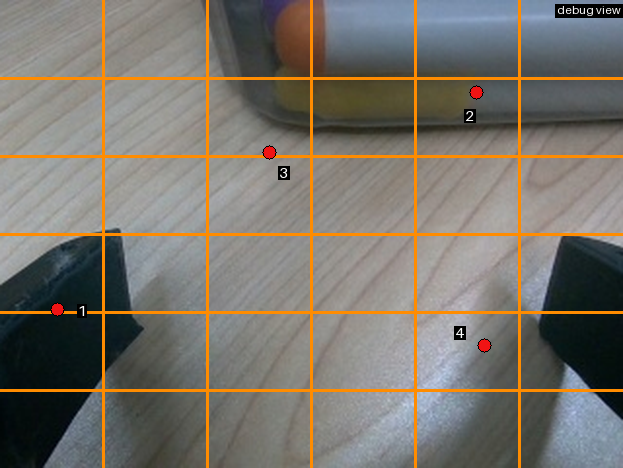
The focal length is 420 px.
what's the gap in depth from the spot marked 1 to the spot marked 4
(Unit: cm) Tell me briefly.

Around 3.4 cm, I think.

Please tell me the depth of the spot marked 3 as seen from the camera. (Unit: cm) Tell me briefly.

Roughly 11.7 cm from the viewpoint.

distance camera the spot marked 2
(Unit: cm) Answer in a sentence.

It's about 10.8 cm away.

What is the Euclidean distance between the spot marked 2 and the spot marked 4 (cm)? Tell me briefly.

approx 6.2 cm

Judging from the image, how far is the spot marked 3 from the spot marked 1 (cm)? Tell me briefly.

~6.9 cm

